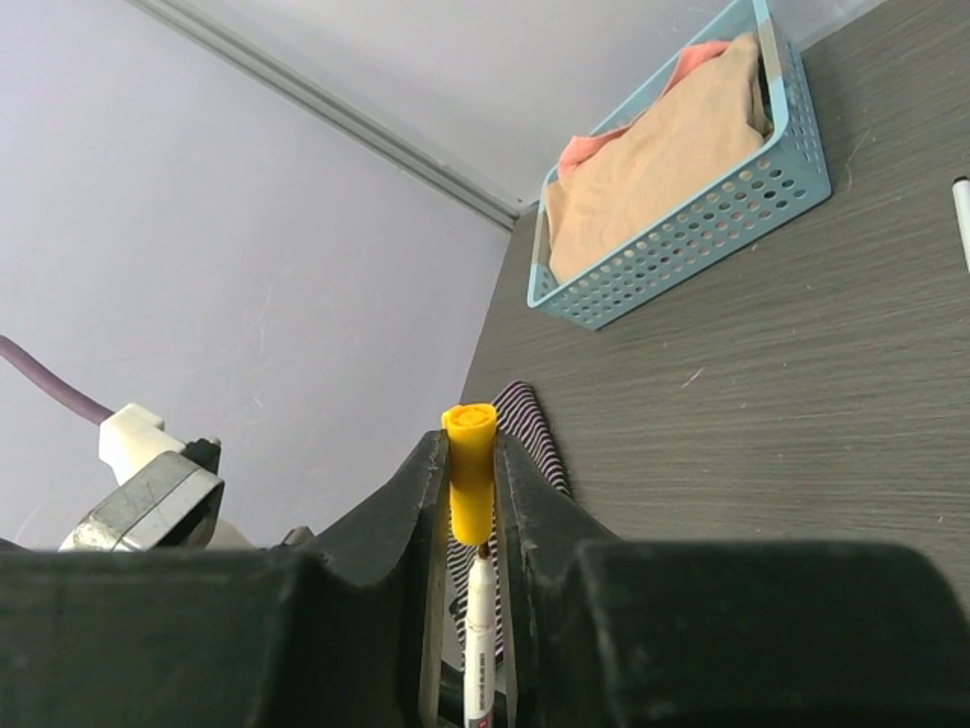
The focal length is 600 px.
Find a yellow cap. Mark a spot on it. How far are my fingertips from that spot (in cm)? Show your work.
Where the fingertips would meet: pixel (468, 442), depth ≈ 14.9 cm
Yellow cap: pixel (470, 425), depth ≈ 13.6 cm
Ahead = object depth - fingertip depth = 13.6 - 14.9 = -1.3 cm
Right of the fingertips ≈ 0.1 cm
Down from the fingertips ≈ -0.5 cm
Distance = √(ahead² + right² + down²) = √((-1.3)² + 0.1² + (-0.5)²) = 1.4 cm
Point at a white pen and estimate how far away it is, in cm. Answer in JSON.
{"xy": [961, 185], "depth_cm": 36.8}
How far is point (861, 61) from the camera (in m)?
0.49
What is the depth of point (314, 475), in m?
0.81
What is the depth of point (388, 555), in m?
0.07
